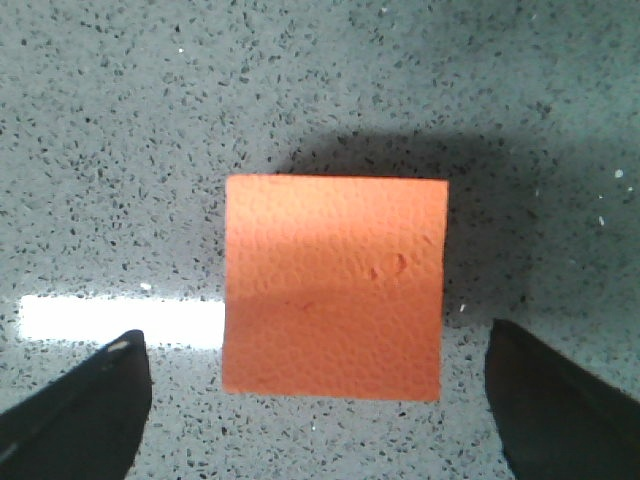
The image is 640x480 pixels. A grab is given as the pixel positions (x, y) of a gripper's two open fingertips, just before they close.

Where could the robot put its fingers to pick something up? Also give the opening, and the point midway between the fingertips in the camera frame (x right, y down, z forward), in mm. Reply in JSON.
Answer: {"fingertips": [[207, 271], [455, 276]], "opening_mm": 82, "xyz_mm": [5, 15, 163]}

